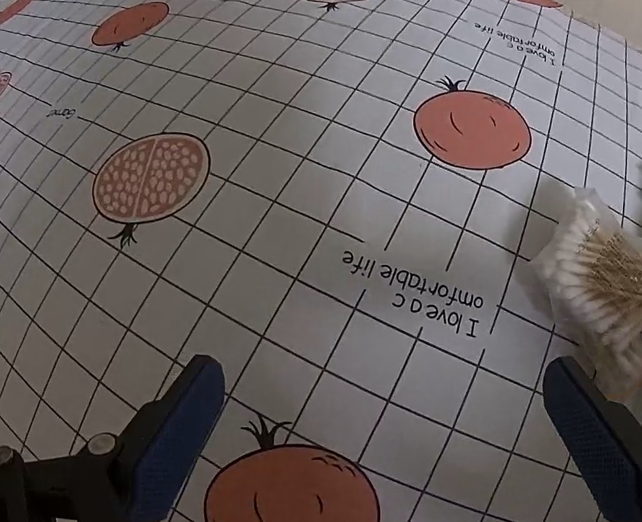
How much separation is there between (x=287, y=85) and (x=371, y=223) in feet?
0.34

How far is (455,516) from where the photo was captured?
5.22 inches

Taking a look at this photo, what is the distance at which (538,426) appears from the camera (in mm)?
144

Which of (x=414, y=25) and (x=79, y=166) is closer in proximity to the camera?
(x=79, y=166)

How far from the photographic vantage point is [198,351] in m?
0.17

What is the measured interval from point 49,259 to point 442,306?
8.11 inches

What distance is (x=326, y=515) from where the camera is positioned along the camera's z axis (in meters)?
0.14

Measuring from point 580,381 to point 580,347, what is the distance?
88 mm

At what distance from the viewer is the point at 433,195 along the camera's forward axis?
0.622 ft

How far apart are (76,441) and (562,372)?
0.20 m

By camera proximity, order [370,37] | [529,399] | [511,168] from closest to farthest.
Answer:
[529,399]
[511,168]
[370,37]

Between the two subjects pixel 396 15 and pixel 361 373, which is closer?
pixel 361 373

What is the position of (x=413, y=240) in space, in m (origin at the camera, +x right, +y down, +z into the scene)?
(0.042, -0.010, 0.181)

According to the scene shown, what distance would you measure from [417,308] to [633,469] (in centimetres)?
11.8

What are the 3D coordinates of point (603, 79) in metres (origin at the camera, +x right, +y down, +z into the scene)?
(0.209, -0.139, 0.227)

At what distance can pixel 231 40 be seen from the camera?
0.806 feet

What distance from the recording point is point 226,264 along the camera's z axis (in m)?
0.18

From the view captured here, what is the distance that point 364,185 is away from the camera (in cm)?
19.3

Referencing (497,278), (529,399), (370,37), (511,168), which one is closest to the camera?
(529,399)

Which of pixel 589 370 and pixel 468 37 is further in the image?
pixel 468 37

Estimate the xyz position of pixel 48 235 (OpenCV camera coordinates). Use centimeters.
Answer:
(-15.7, -1.3, 19.2)

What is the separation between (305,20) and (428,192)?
0.539ft

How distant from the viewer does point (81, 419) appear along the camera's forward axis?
0.15 meters
